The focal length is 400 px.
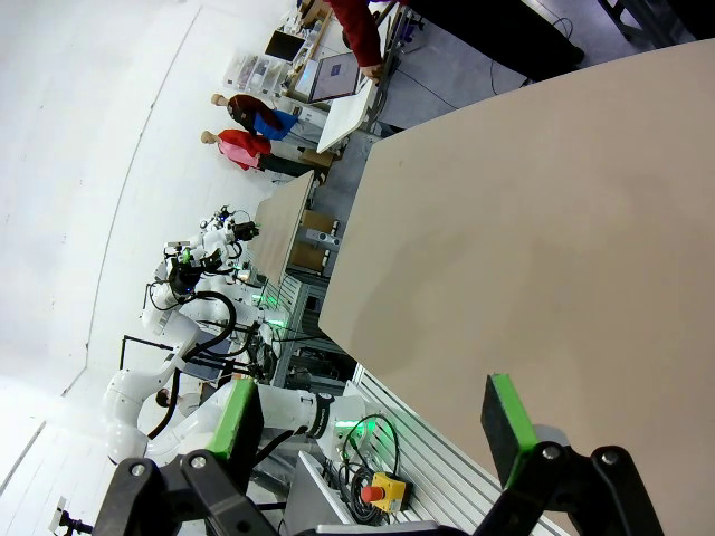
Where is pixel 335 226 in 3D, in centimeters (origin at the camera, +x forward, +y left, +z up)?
(452.7, 26.1, 55.4)

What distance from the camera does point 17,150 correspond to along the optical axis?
3454 millimetres

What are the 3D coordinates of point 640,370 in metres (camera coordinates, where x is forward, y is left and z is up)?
(0.336, -0.287, -0.097)

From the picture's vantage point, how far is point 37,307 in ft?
12.816

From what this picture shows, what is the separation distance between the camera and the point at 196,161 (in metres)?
4.439

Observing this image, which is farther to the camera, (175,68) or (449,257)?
(175,68)

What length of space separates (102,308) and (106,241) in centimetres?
83.0

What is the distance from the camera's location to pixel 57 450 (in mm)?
2850

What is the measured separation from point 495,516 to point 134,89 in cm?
520.9

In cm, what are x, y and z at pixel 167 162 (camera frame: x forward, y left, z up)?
(430.0, 226.6, 133.4)

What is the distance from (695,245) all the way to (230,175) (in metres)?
4.883

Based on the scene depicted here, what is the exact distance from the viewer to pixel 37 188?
3.674 metres

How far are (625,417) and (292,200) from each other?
2158 mm

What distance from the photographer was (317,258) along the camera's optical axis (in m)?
2.772

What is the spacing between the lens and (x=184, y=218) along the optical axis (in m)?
4.514

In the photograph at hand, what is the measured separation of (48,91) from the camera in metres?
3.469

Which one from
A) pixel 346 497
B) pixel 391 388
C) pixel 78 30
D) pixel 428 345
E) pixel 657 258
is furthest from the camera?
pixel 78 30

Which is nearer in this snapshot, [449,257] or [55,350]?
[449,257]

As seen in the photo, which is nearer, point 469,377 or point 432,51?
point 469,377

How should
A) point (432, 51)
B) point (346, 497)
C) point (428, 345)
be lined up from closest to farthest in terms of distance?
1. point (428, 345)
2. point (346, 497)
3. point (432, 51)

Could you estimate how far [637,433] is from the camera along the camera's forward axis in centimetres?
31.5

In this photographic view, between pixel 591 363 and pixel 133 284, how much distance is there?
499.5 cm

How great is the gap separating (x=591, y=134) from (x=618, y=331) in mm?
270
